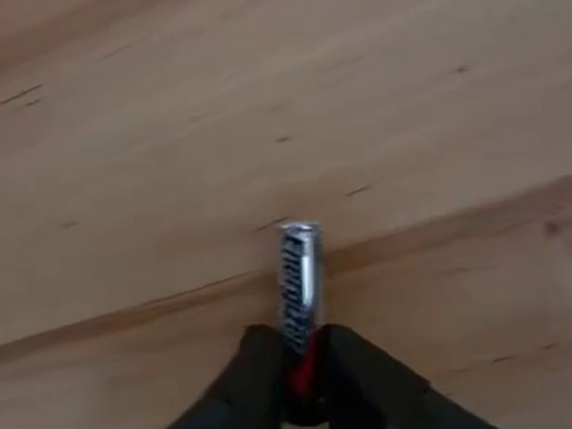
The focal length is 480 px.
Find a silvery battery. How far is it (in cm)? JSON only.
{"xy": [300, 243], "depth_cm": 9.5}
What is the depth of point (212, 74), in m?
0.103
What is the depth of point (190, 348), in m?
0.105
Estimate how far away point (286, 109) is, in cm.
10.1
